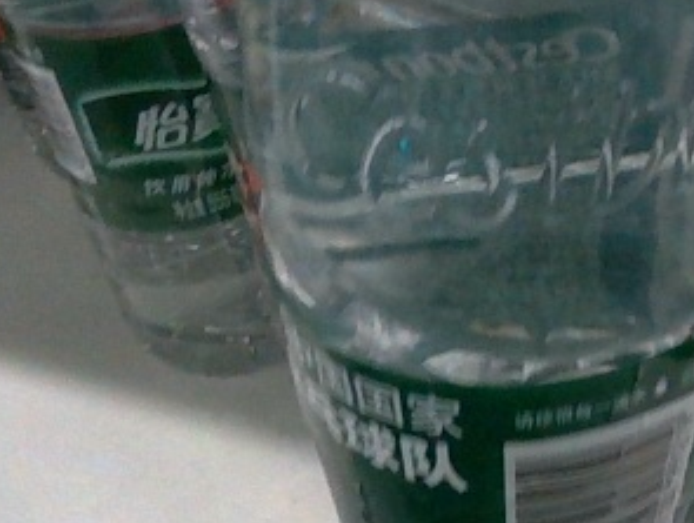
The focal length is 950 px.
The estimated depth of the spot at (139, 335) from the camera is 30.1 cm.
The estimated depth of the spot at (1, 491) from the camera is 27.6 cm.
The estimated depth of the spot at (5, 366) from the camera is 31.5 cm.
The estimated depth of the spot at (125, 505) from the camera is 26.5 cm.
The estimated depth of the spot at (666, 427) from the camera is 9.2 cm.
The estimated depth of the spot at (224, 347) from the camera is 28.8 cm.
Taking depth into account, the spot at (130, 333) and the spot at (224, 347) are 4.6 cm apart.
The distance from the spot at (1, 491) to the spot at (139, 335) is 6.0 cm.
